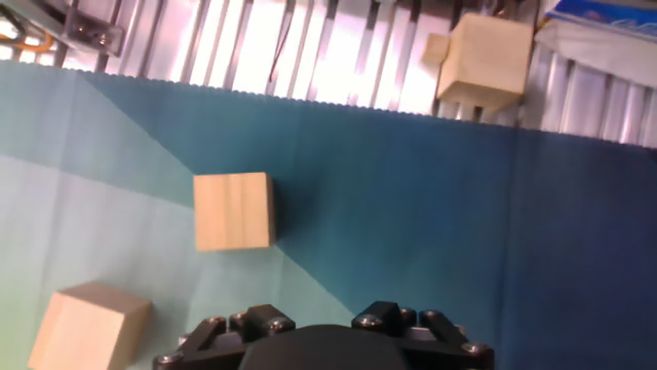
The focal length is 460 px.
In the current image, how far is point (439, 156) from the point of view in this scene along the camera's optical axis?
0.442m

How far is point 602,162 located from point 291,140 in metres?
0.298

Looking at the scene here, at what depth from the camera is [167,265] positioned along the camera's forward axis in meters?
0.426

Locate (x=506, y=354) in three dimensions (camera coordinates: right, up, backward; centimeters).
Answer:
(16.1, -15.9, -42.8)

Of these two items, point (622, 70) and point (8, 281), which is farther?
point (622, 70)

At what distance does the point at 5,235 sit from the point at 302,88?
0.996 feet

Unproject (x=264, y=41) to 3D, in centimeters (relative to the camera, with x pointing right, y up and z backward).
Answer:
(-6.5, 13.4, -44.8)

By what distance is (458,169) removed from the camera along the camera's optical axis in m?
0.441

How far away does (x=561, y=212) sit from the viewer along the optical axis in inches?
17.35

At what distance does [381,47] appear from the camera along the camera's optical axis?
0.451 metres

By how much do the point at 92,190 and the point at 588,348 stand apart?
481 millimetres

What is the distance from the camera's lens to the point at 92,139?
43.4cm

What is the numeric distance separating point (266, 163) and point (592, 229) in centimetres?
31.4

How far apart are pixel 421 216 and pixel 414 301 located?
7.9cm

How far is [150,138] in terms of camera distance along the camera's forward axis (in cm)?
43.5

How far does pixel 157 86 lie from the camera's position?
43.9cm

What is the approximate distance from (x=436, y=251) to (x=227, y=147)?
0.219 metres

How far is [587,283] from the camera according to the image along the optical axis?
436 mm

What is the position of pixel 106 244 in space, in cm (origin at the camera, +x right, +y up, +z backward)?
(-20.6, -5.8, -42.6)
